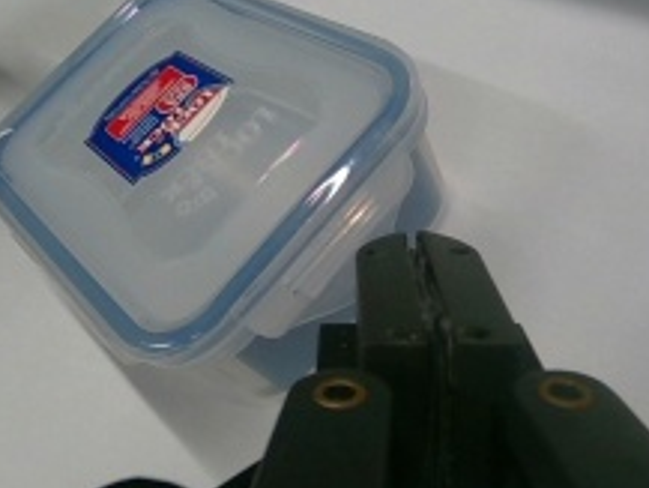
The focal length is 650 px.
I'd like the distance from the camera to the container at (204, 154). 16.0 cm
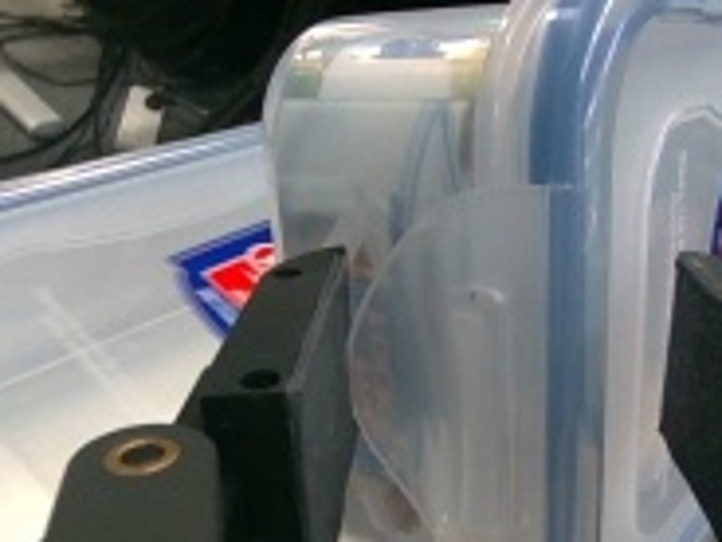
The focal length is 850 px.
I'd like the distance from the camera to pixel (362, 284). 13.0 cm
